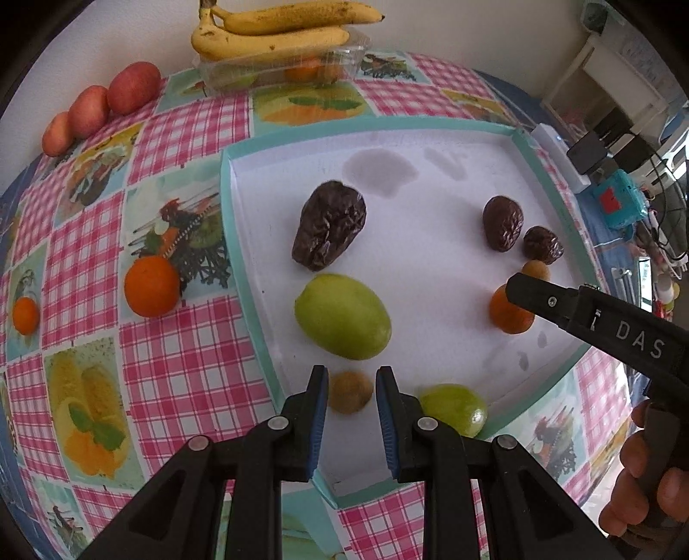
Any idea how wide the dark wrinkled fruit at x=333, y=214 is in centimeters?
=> 3.5
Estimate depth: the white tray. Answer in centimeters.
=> 19.7
